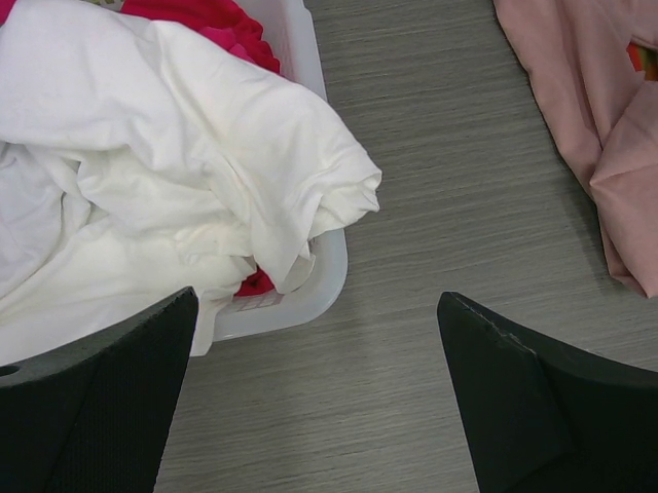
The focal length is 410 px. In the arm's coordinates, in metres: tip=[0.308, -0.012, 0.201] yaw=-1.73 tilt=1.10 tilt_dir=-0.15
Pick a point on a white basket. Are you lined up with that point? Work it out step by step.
White basket: pixel (286, 21)
Spot straight below the gripper: (326, 312)
Gap right in the image ≈ -0.026 m
Gap up in the image ≈ 0.192 m
Image right, in the arm's axes = (cos(yaw), sin(yaw)) = (cos(-1.73), sin(-1.73)) = (-0.159, -0.987)
Image up, in the arm's axes = (-sin(yaw), cos(yaw)) = (0.987, -0.159)
Move = gap right * image right + gap up * image up = -0.026 * (-0.159, -0.987) + 0.192 * (0.987, -0.159) = (0.194, -0.005) m
Target = tip + move = (0.308, -0.012) + (0.194, -0.005) = (0.502, -0.017) m
Distance to move = sqrt(0.194^2 + (-0.005)^2) = 0.194 m
Lined up (within 0.02 m)? 0.194 >= 0.02, so no
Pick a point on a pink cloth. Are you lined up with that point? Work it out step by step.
Pink cloth: pixel (597, 105)
Spot straight below the gripper: (326, 312)
Gap right in the image ≈ 0.228 m
Gap up in the image ≈ 0.176 m
Image right, in the arm's axes = (cos(yaw), sin(yaw)) = (cos(-1.73), sin(-1.73)) = (-0.159, -0.987)
Image up, in the arm's axes = (-sin(yaw), cos(yaw)) = (0.987, -0.159)
Move = gap right * image right + gap up * image up = 0.228 * (-0.159, -0.987) + 0.176 * (0.987, -0.159) = (0.137, -0.253) m
Target = tip + move = (0.308, -0.012) + (0.137, -0.253) = (0.445, -0.265) m
Distance to move = sqrt(0.137^2 + (-0.253)^2) = 0.288 m
Lined up (within 0.02 m)? 0.288 >= 0.02, so no
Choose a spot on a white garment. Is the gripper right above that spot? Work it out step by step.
White garment: pixel (162, 161)
Spot straight below the gripper: (326, 312)
Gap right in the image ≈ -0.082 m
Gap up in the image ≈ 0.074 m
Image right, in the arm's axes = (cos(yaw), sin(yaw)) = (cos(-1.73), sin(-1.73)) = (-0.159, -0.987)
Image up, in the arm's axes = (-sin(yaw), cos(yaw)) = (0.987, -0.159)
Move = gap right * image right + gap up * image up = -0.082 * (-0.159, -0.987) + 0.074 * (0.987, -0.159) = (0.086, 0.069) m
Target = tip + move = (0.308, -0.012) + (0.086, 0.069) = (0.394, 0.057) m
Distance to move = sqrt(0.086^2 + 0.069^2) = 0.110 m
Lined up (within 0.02 m)? 0.110 >= 0.02, so no
